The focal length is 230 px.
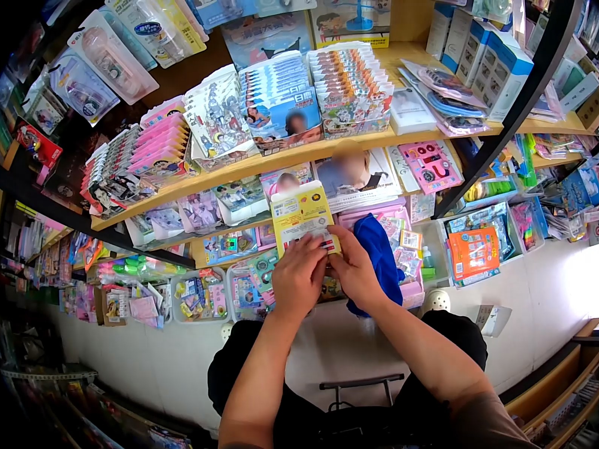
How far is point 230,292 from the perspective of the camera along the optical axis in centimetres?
79.1

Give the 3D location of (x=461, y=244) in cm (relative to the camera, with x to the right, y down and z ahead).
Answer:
(52.7, 6.7, 61.5)

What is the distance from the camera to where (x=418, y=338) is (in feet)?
0.844

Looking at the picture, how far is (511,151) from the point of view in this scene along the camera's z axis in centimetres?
38.4

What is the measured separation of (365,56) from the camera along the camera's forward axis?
23.5 cm

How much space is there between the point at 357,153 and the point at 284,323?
36.1cm

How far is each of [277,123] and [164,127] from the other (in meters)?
0.174

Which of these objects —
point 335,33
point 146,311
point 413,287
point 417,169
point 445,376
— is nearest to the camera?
point 445,376

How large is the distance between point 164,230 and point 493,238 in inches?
41.20

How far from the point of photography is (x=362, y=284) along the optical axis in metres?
0.300

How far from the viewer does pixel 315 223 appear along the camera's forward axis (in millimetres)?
396

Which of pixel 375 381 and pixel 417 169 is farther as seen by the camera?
pixel 375 381

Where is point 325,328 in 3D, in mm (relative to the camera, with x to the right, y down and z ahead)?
(86, 359, 739)

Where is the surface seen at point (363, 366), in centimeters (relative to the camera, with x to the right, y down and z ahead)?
(22.4, 52.4, 70.9)

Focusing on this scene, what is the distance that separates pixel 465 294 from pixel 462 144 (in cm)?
59.6

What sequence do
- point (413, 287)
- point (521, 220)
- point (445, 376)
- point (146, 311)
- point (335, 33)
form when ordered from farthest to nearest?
1. point (146, 311)
2. point (521, 220)
3. point (413, 287)
4. point (335, 33)
5. point (445, 376)

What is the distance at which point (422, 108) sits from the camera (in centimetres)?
26.5

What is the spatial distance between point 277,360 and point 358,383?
1.864 ft

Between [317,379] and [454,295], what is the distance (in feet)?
2.033

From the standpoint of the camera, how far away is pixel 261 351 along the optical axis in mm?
299

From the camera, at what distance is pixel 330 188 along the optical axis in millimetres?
459

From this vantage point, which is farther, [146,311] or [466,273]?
[146,311]

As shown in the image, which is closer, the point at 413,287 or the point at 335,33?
the point at 335,33
